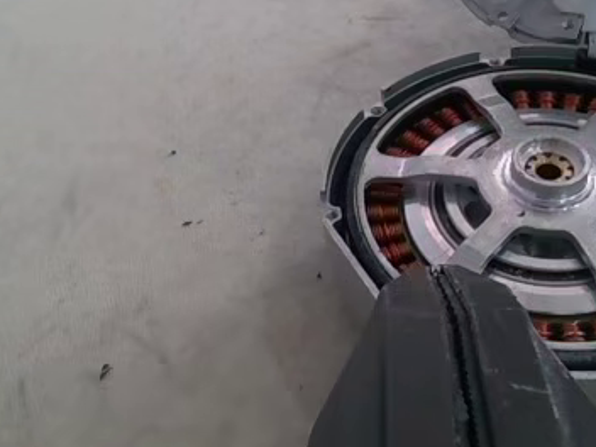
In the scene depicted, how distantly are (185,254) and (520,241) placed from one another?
0.284 feet

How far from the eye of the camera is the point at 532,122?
14.6 centimetres

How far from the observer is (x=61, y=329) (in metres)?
0.17

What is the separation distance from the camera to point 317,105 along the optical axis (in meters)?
0.21

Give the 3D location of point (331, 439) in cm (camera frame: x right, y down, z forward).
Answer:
(0.3, 2.1, 6.6)

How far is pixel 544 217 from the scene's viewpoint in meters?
0.12

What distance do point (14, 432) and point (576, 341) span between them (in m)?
0.12

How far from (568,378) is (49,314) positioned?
0.14 meters

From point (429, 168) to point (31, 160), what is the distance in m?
0.13

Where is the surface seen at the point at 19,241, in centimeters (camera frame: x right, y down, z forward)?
(-7.5, 0.5, 19.1)

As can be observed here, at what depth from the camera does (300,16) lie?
24.7 cm

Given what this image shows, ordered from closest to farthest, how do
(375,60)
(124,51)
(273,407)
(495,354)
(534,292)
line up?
(495,354) → (534,292) → (273,407) → (375,60) → (124,51)

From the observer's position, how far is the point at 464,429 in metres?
0.06

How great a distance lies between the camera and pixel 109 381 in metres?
0.15

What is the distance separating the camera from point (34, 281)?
17.9cm

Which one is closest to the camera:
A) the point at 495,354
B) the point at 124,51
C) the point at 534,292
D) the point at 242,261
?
the point at 495,354

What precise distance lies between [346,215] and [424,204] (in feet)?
0.05

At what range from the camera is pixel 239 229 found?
0.18 metres

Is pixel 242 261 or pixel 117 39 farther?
pixel 117 39

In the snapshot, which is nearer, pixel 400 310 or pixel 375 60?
pixel 400 310

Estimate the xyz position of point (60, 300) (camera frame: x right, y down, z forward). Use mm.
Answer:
(-58, 19, 172)

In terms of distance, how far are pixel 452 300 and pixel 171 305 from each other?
9.8cm
